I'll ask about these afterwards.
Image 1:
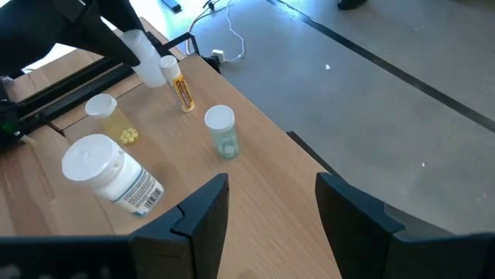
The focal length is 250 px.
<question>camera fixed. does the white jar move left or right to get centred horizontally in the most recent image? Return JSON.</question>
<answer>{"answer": "right"}</answer>
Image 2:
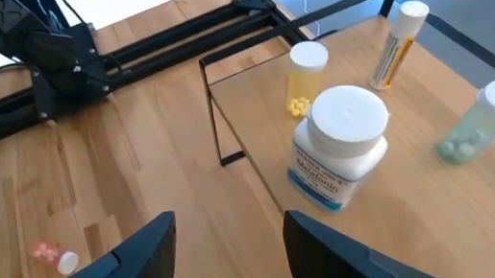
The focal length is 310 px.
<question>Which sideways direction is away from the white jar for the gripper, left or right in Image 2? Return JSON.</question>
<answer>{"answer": "left"}</answer>
